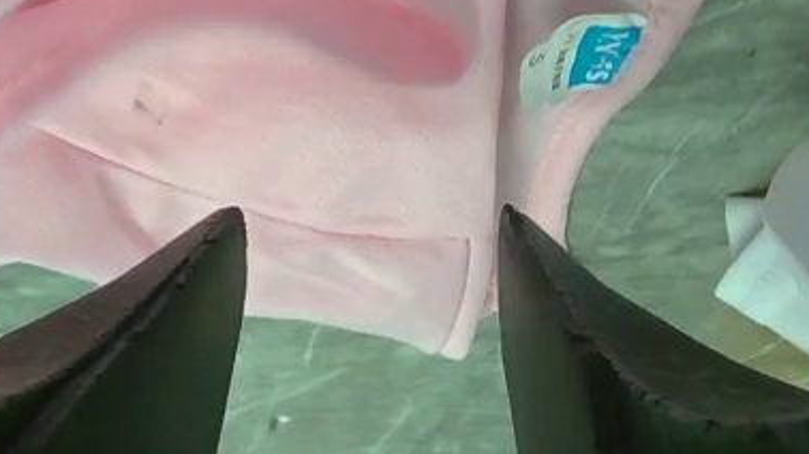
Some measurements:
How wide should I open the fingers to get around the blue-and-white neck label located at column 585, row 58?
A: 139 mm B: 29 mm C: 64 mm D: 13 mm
B: 29 mm
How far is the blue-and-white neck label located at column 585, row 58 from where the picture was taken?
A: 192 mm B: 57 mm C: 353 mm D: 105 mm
A: 192 mm
